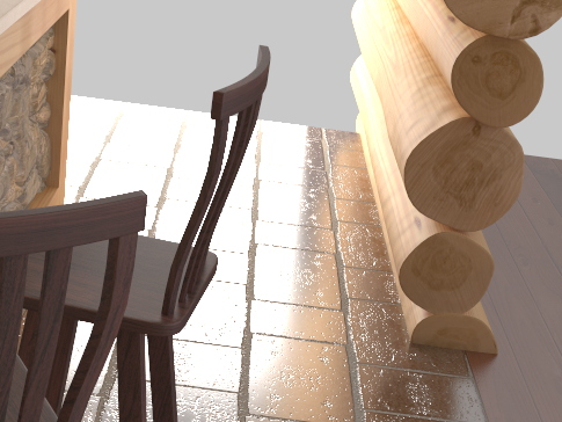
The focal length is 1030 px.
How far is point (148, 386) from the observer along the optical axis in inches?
130

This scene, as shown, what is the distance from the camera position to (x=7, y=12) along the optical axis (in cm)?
236

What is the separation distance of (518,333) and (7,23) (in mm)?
2470

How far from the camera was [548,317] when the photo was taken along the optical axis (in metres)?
4.22

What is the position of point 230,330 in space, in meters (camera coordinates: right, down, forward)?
(-0.19, 0.44, 3.72)

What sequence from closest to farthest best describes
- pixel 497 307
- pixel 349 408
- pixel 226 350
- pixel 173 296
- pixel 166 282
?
pixel 173 296 → pixel 166 282 → pixel 349 408 → pixel 226 350 → pixel 497 307

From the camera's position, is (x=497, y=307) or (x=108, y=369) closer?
(x=108, y=369)

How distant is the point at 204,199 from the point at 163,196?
3.06 meters

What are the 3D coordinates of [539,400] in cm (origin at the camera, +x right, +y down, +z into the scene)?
(89, 66, 358)

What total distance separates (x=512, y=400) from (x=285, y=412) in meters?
0.83

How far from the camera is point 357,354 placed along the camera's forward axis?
3700mm

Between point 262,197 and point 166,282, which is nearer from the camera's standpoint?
point 166,282

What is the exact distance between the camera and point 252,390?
337 cm

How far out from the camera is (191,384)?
3.34 metres

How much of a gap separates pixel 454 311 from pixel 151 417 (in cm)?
126

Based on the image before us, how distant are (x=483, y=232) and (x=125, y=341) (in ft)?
10.6

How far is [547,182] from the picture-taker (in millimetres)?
5877

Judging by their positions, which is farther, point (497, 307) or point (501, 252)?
point (501, 252)

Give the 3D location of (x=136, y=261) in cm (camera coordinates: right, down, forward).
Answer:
(-31, 11, 216)

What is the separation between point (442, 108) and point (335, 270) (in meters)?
0.97

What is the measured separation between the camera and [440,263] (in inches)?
147

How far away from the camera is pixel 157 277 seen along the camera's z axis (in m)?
2.10

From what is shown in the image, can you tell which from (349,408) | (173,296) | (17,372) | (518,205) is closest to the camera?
(17,372)
